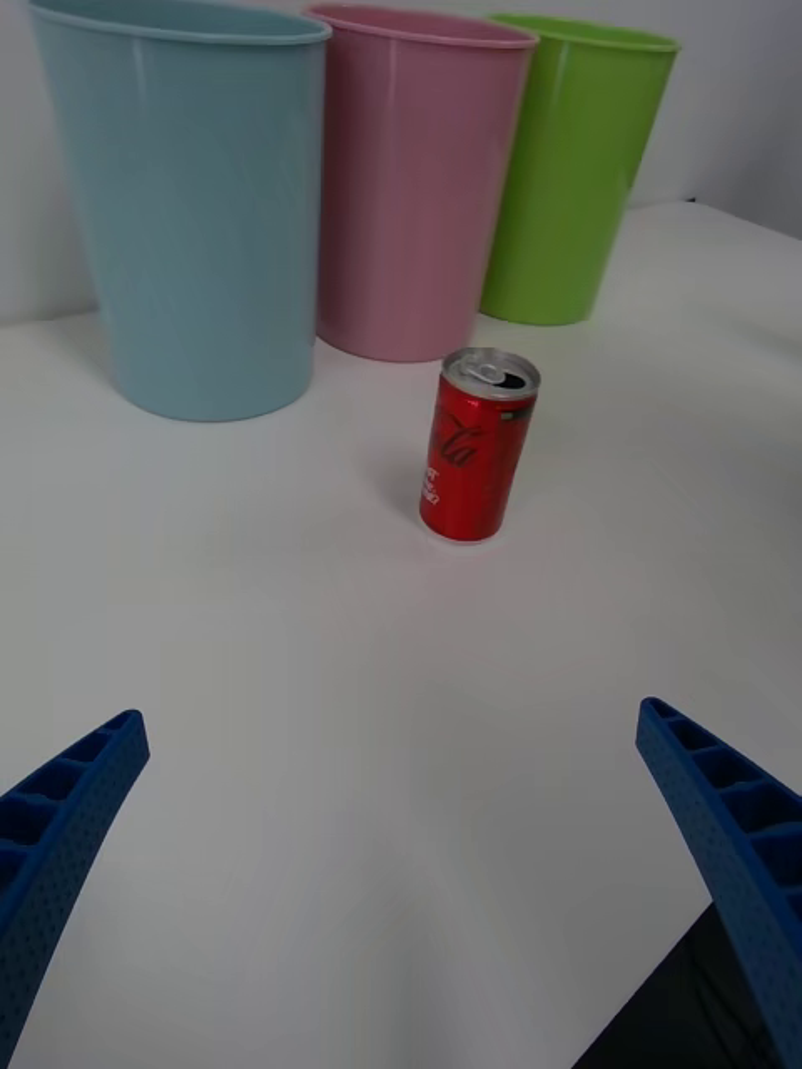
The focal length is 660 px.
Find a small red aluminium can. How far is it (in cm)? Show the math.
Position in the image: (475, 445)
Endpoints: (452, 541), (496, 350)
Span in the image = √((496 − 452)² + (541 − 350)²) = 196 px
True span ≈ 11.1 cm
Distance = focal length × true span / span in the image = 660 × 11.1 / 196 = 37.4 cm
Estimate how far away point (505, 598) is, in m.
0.362
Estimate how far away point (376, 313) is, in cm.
52.8
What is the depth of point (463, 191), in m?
0.475
